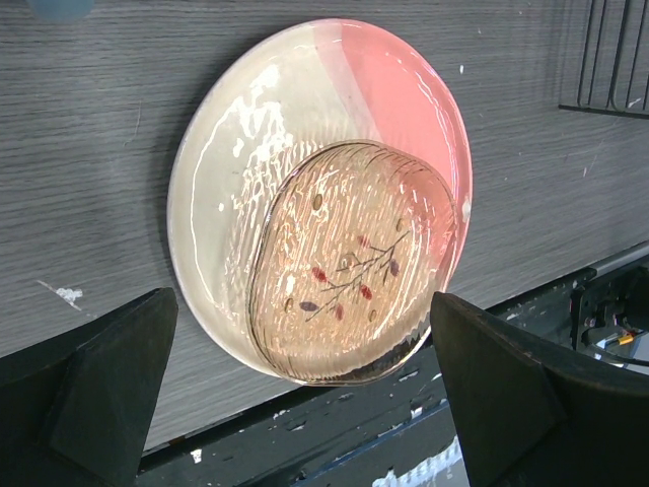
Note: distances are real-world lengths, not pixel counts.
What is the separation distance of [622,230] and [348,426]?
14.28 inches

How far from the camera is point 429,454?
1.208 ft

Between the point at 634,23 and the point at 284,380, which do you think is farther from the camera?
the point at 634,23

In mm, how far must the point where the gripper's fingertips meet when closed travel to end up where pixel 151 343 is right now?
49

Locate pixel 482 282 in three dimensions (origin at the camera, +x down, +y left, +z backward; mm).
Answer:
(32, -129, -363)

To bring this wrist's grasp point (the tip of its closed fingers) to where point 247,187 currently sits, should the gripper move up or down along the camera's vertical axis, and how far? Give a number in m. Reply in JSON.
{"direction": "up", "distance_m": 0.049}

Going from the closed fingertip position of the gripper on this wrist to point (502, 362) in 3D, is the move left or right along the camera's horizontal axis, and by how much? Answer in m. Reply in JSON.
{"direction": "right", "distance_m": 0.047}

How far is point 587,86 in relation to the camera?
1.253ft

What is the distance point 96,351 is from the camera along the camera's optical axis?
0.092 metres

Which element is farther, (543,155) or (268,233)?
(543,155)

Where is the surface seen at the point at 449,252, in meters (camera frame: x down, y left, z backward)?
(0.006, -0.087, -0.310)

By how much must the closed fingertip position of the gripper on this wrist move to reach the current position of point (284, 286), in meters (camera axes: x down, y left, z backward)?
(0.007, 0.015, -0.107)

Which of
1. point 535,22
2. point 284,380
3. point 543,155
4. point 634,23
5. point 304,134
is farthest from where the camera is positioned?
point 634,23

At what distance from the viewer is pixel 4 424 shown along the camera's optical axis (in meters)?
0.064

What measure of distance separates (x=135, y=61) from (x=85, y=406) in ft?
0.539

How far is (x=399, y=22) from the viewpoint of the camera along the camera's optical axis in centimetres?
26.7

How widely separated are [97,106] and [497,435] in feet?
0.651

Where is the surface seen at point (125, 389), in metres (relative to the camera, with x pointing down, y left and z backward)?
(0.036, 0.049, -0.106)

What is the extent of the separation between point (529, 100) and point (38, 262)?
350 millimetres

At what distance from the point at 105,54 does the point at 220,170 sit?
2.82 inches

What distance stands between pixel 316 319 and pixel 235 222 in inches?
3.24

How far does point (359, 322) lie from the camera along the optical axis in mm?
289

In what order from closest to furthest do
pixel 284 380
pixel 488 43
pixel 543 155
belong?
pixel 284 380, pixel 488 43, pixel 543 155

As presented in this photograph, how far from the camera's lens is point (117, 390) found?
0.334ft

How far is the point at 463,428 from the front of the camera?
0.118m

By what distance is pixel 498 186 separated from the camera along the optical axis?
13.70 inches

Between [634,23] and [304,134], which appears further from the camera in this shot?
[634,23]
